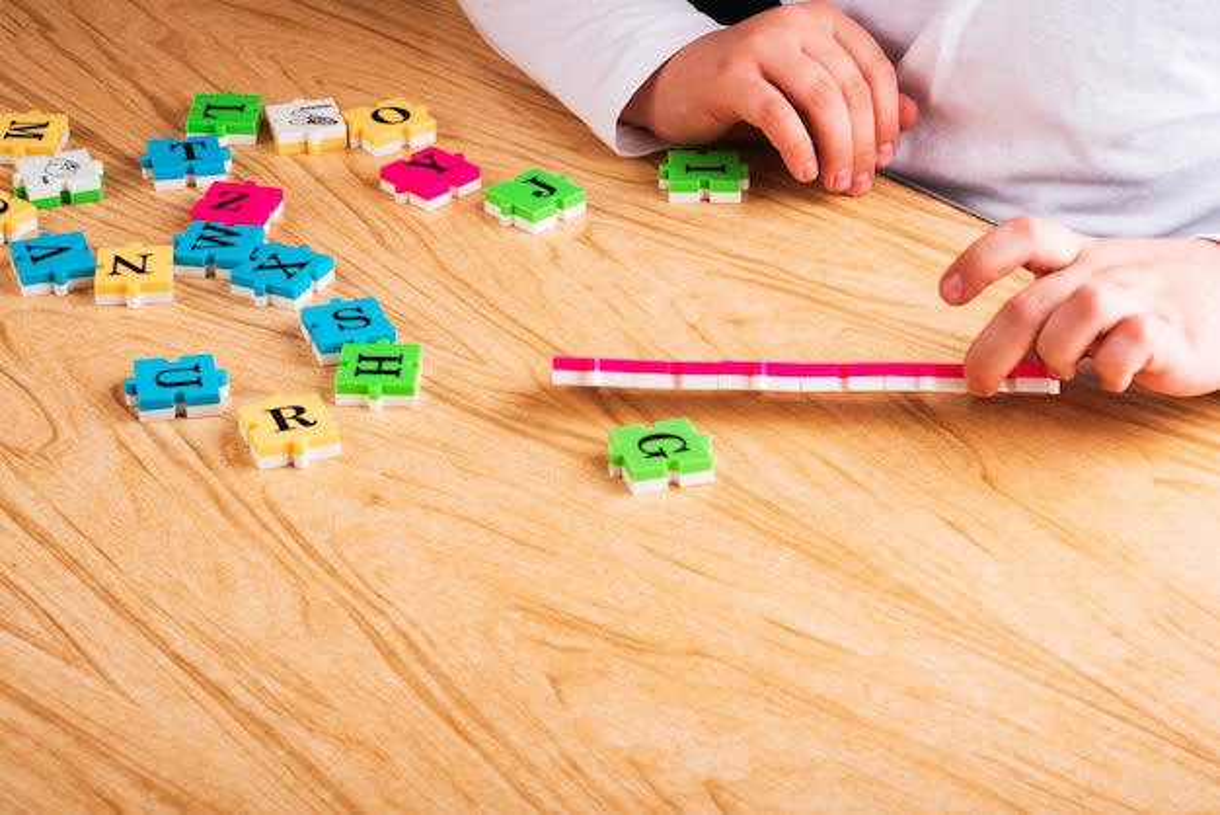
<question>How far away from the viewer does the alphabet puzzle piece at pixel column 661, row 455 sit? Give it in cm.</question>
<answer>The alphabet puzzle piece at pixel column 661, row 455 sits about 72.5 cm away.</answer>
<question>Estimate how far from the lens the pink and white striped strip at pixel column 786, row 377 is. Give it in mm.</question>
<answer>Close to 764 mm.</answer>
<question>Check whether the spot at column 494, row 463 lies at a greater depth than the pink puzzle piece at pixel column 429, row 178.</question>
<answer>no</answer>
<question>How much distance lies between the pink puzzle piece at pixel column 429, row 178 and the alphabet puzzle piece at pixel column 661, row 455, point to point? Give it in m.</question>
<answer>They're about 0.185 m apart.</answer>
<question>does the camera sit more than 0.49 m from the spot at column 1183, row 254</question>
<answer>yes</answer>
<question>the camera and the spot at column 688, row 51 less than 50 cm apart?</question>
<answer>no</answer>
